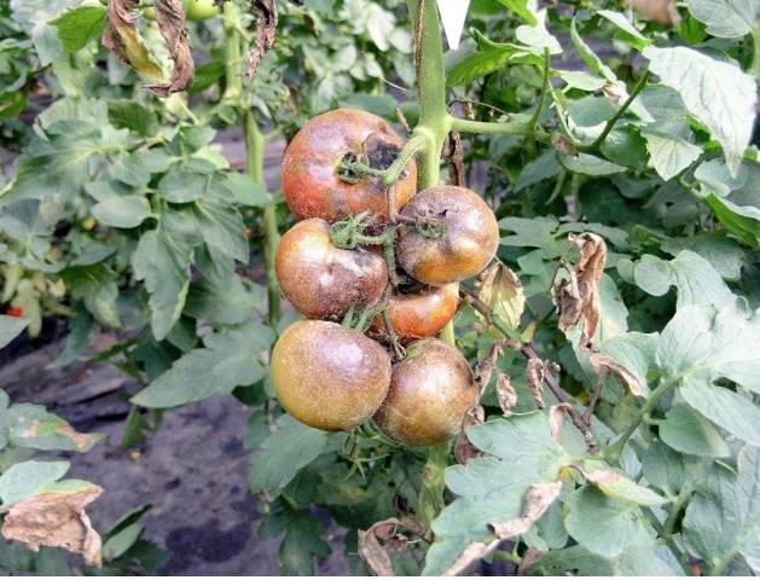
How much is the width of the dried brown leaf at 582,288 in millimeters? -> 25 mm.
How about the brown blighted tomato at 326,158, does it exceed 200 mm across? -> Nope.
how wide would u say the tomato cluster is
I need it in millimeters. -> 112 mm.
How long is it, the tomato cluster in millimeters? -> 179 mm.
